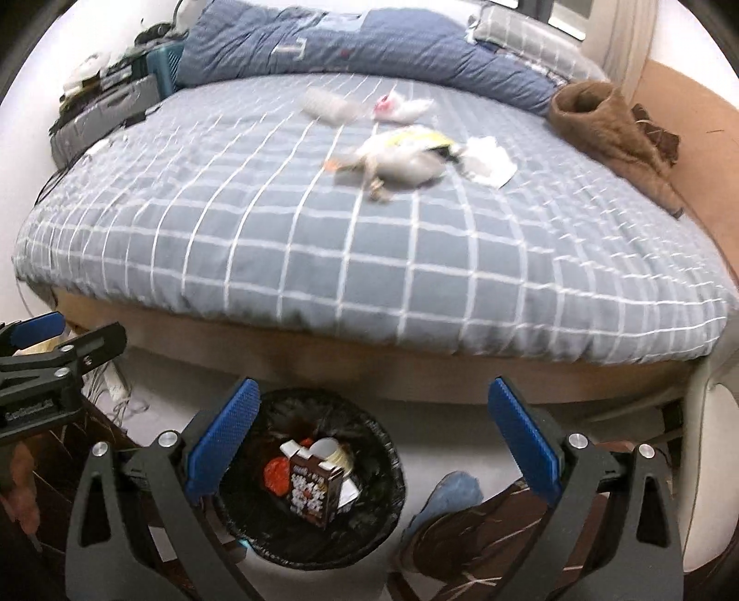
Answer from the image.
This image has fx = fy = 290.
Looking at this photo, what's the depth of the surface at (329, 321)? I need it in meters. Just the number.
0.219
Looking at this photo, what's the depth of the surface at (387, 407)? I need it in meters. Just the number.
0.640
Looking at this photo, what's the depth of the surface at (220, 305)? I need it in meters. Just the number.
0.216
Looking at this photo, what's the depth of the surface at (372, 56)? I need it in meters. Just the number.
0.683
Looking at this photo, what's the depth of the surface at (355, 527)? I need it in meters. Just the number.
0.356
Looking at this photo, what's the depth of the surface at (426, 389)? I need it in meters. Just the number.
0.361
